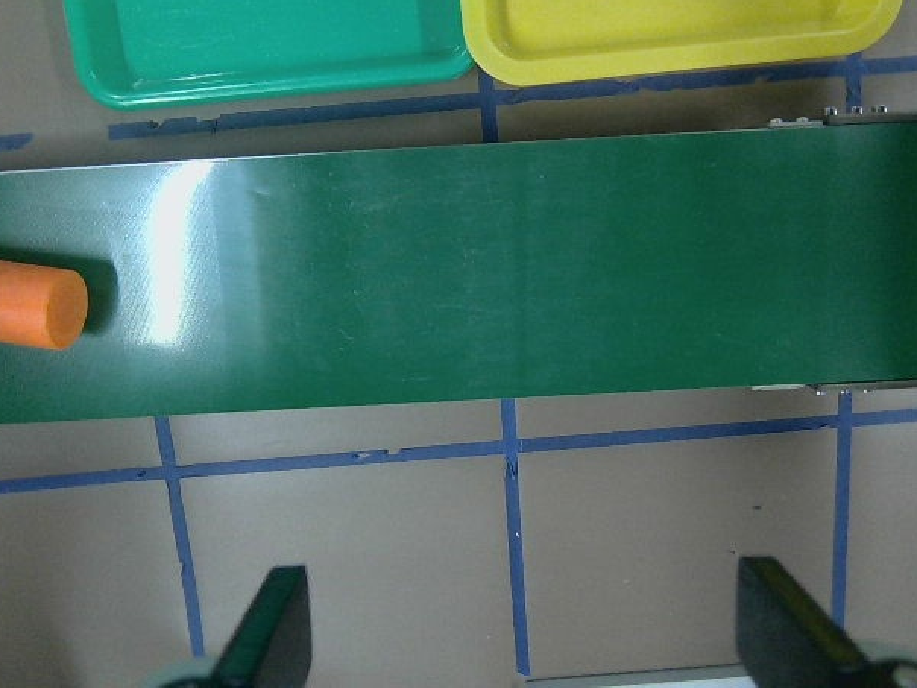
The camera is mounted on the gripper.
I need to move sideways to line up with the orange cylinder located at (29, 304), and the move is 254 millimetres to the left.
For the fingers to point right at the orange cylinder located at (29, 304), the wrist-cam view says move up.
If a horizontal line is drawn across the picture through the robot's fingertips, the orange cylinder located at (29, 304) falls above it.
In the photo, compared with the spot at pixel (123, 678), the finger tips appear higher.
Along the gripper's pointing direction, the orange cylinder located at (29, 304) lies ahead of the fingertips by 234 millimetres.
